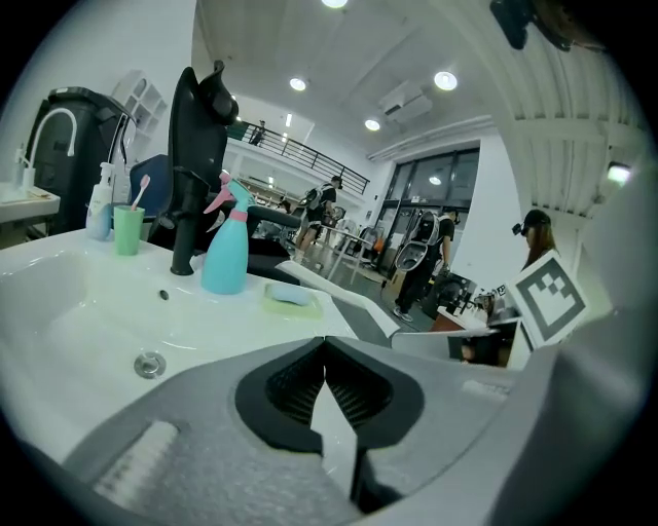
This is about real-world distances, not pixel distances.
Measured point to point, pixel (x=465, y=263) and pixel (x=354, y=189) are 15.7 ft apart.
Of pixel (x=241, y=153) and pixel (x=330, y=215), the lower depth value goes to pixel (x=330, y=215).
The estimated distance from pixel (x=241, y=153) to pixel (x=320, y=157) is 9.0 ft.
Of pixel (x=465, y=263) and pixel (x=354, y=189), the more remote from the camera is pixel (x=354, y=189).
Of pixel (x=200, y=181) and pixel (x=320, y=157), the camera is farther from pixel (x=320, y=157).
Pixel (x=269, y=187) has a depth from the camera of 16.2 ft.
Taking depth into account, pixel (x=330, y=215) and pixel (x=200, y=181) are 8.2 ft apart.
